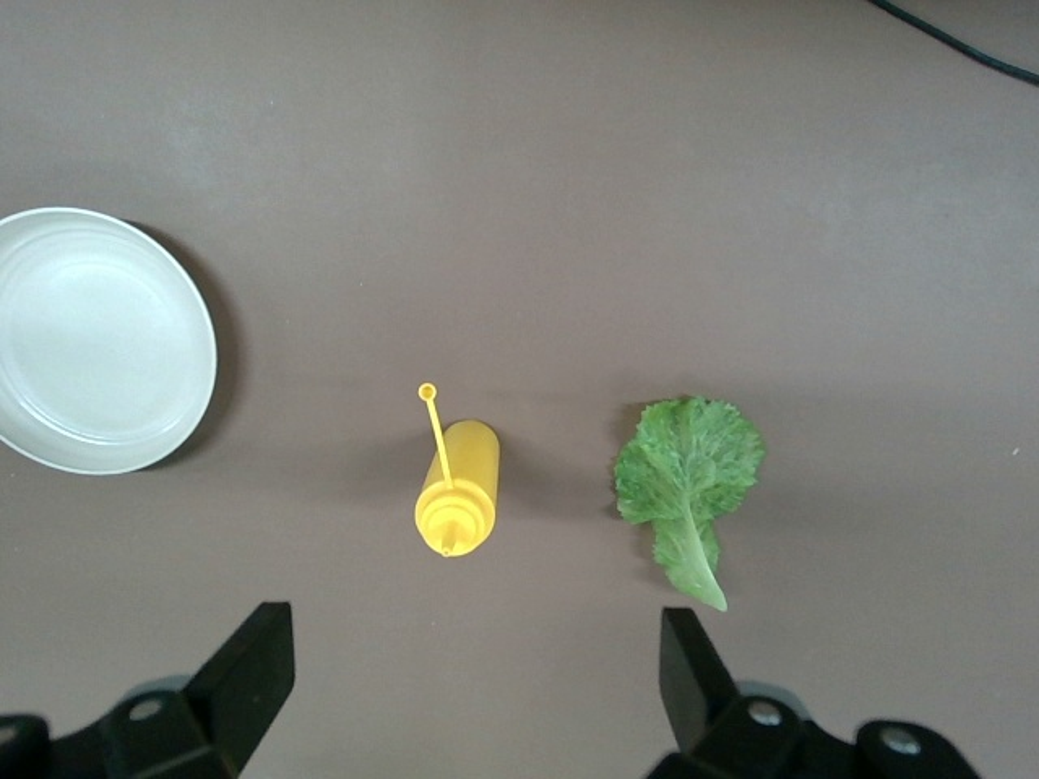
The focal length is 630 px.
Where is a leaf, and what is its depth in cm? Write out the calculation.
Pixel: (689, 471)
Edge pixels: (662, 568), (704, 398)
Span in pixels = √((704 - 662)² + (568 - 398)²) = 175 px
Real span ≈ 14.2 cm
Depth = focal length · real span / span in pixels = 630 · 14.2 / 175 = 51.1 cm
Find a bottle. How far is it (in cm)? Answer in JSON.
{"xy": [458, 503], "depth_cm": 36.3}
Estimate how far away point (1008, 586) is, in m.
0.543
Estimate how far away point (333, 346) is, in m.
0.488
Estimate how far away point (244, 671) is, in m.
0.124
